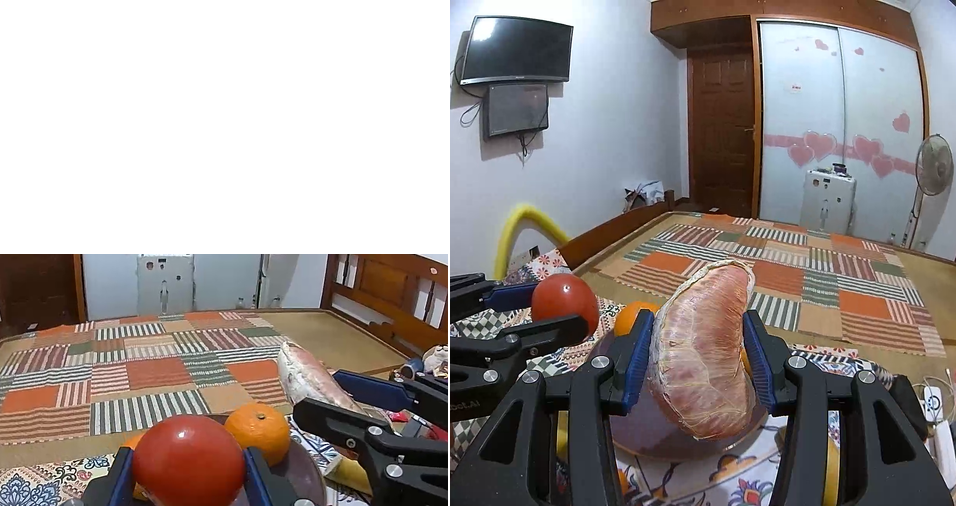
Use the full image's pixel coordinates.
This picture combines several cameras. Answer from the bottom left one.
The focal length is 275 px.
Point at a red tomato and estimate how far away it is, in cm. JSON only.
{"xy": [189, 468], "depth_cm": 9.9}
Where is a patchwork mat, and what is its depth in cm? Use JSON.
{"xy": [141, 373], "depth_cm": 82.1}
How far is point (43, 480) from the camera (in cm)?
25.1
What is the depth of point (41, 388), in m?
0.733
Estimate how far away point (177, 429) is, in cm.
10.7
